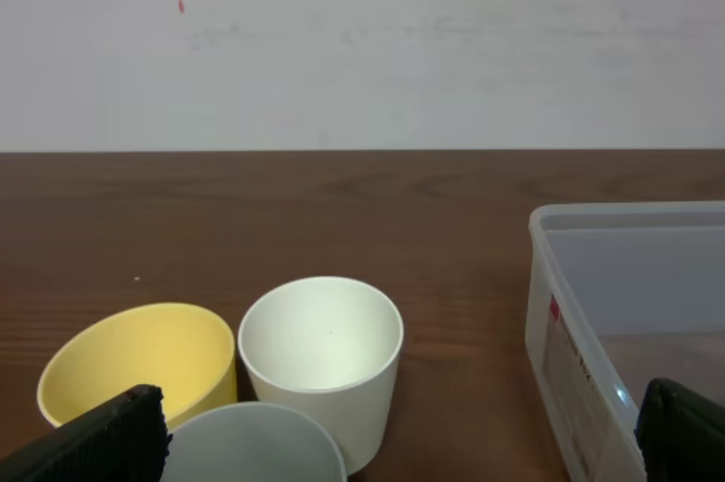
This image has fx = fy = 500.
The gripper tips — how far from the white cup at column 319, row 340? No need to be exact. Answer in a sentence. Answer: Right now, the white cup at column 319, row 340 is 0.19 m from the gripper tips.
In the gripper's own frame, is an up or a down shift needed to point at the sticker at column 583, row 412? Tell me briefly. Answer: The gripper should go down.
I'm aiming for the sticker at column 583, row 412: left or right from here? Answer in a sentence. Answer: To line up with the sticker at column 583, row 412, the gripper must shift right.
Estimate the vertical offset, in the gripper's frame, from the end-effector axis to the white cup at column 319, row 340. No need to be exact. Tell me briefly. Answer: You'd move 0.10 m down.
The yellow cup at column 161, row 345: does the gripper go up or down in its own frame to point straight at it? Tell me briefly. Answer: It's down.
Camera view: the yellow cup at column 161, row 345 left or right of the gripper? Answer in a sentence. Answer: To reach the yellow cup at column 161, row 345, the hand has to go left.
